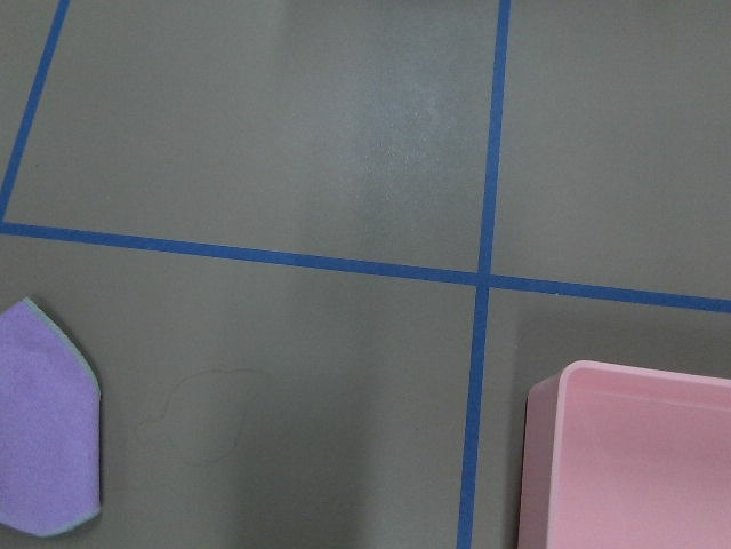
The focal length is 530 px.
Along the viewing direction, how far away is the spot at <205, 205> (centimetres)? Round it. 43 centimeters or so.
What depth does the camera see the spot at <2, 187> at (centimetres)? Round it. Somewhere near 44 centimeters.
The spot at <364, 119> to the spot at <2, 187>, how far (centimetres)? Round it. Straight line: 31 centimeters.
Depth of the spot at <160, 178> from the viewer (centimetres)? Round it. Approximately 44 centimeters.
